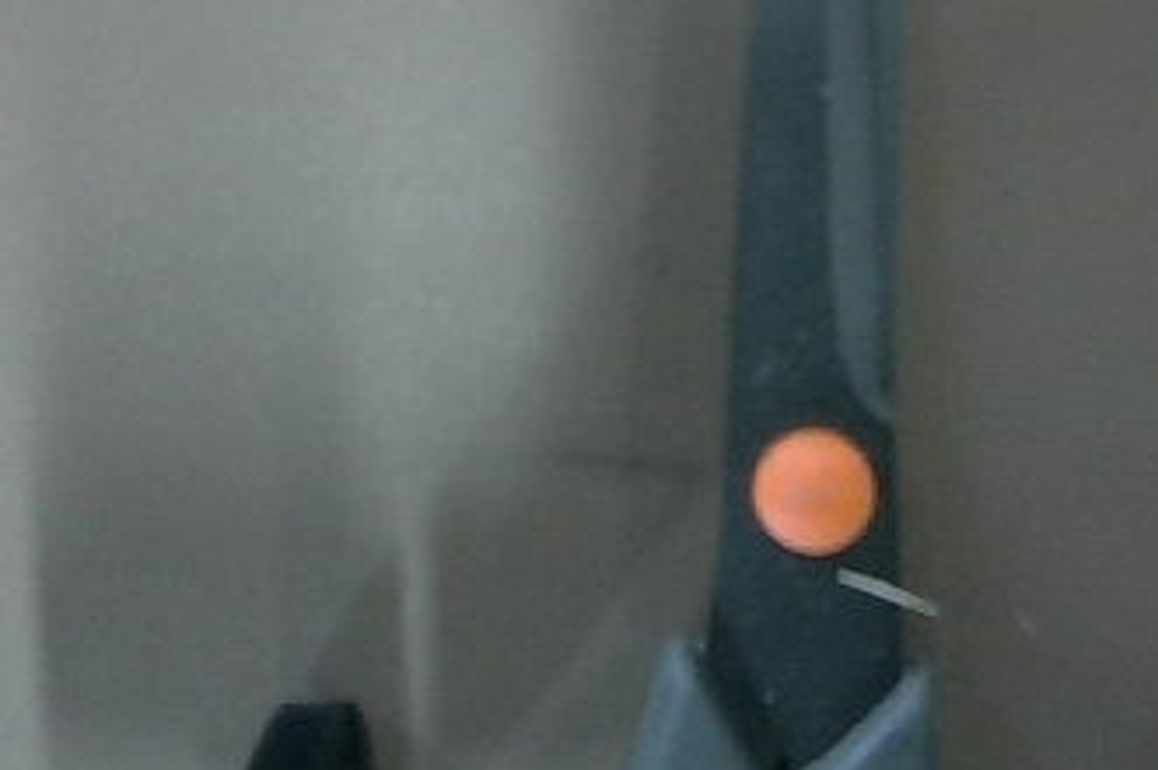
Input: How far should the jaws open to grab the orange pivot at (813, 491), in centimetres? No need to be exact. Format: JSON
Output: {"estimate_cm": 1}
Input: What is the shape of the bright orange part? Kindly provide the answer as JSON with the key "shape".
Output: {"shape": "circle"}
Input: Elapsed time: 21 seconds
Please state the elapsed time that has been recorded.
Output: 21 seconds
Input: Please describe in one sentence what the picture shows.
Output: The picture shows a somewhat blurry close-up of what appears to be a pair of dark scissors with an orange pivot and grey-blue handles, lying against a dull grey-brown background, with part of a black object at the lower edge.
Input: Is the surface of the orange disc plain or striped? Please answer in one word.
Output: Plain
